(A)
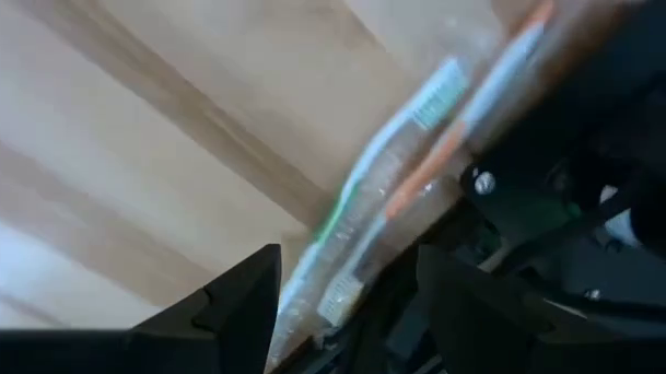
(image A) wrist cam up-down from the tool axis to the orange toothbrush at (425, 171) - up 0.3 in
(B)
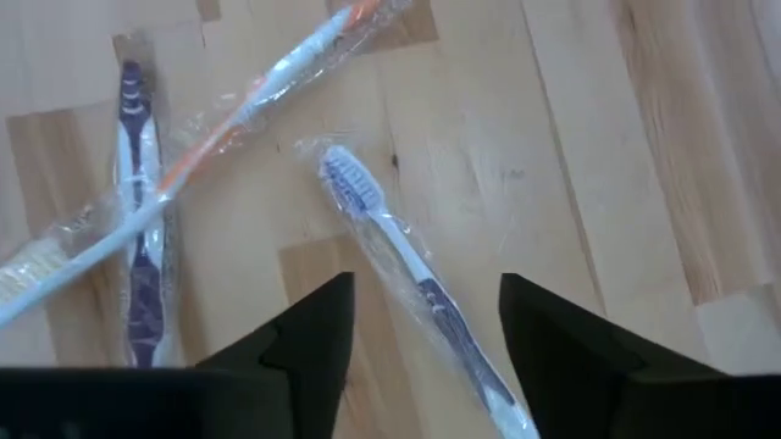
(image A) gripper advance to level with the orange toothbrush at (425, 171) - 2.6 in
